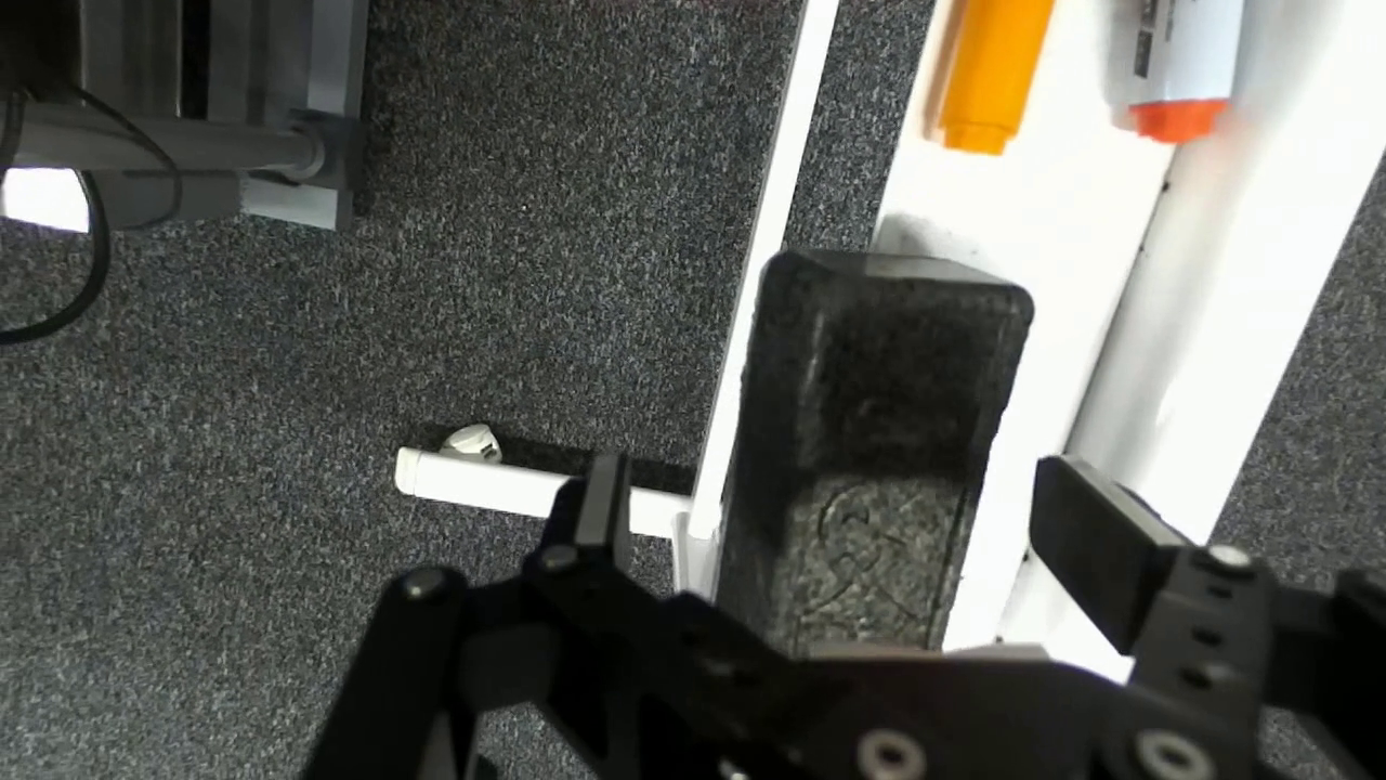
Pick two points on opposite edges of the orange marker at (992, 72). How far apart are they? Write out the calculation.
Actual size: about 1.7 cm
Edges: (953, 63), (1031, 81)
Size in the image = sqrt((1031 - 953)^2 + (81 - 63)^2) = 80 px
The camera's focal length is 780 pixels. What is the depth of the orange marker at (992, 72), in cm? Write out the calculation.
Distance = focal length * actual size / size in the image = 780 * 1.7 / 80 = 16.6 cm
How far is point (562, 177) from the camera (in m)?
0.860
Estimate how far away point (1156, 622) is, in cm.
9.9
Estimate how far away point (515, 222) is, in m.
0.876
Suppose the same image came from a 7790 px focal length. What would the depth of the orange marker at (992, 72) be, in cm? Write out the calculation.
Distance = focal length * actual size / size in the image = 7790 * 1.7 / 80 = 165.5 cm
